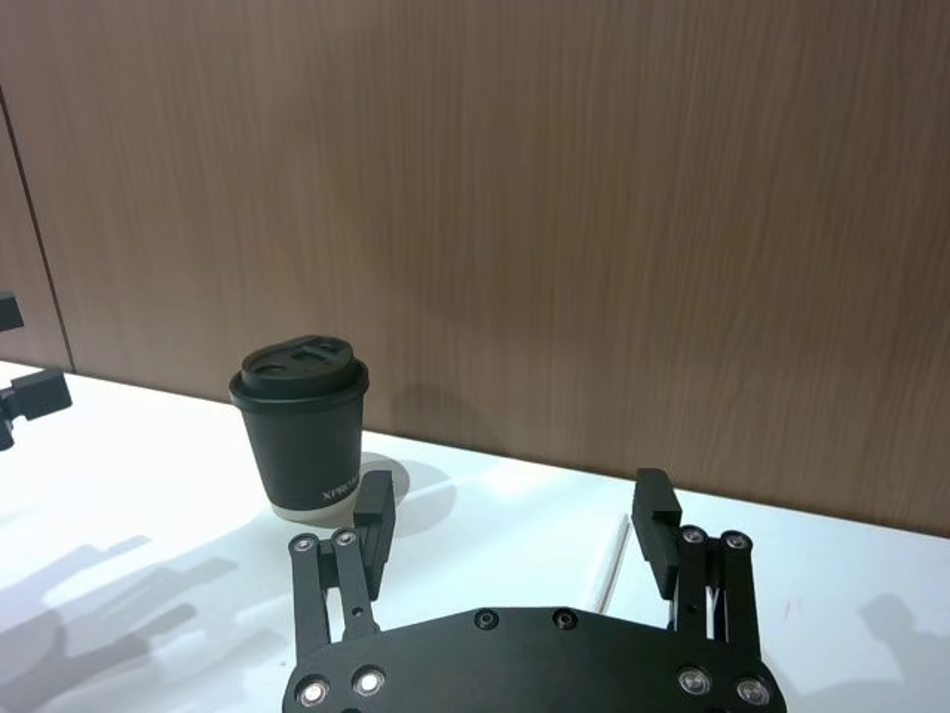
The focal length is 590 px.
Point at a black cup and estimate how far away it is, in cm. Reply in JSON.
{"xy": [299, 389], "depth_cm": 35.0}
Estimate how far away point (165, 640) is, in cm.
30.2
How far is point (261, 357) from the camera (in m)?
0.385
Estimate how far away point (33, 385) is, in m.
0.245
